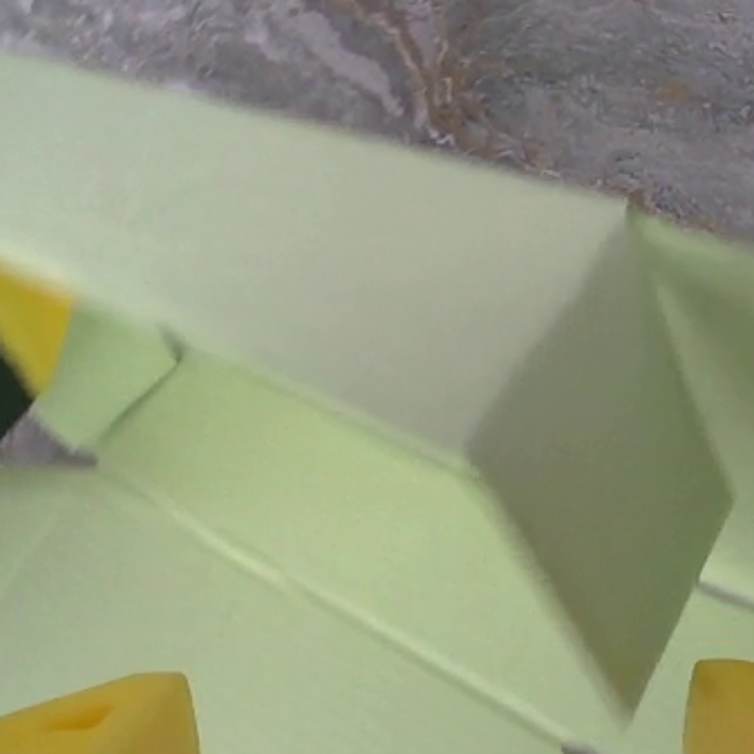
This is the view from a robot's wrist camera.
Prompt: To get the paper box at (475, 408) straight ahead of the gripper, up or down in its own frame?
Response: up

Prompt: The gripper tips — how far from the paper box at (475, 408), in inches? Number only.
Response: 1.3

